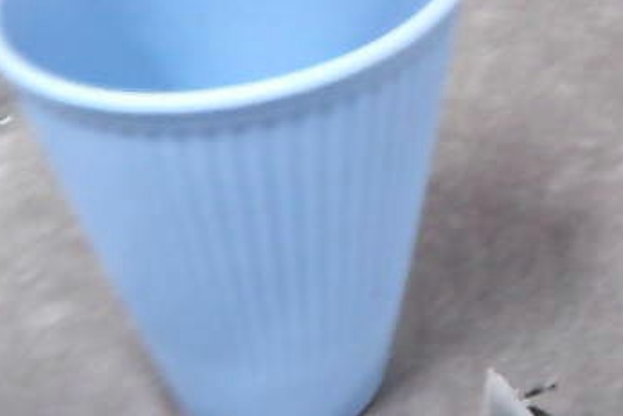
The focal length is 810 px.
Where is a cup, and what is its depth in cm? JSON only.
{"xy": [218, 42], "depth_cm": 18.8}
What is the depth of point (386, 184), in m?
0.136
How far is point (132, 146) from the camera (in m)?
0.120
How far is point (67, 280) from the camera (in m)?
0.243
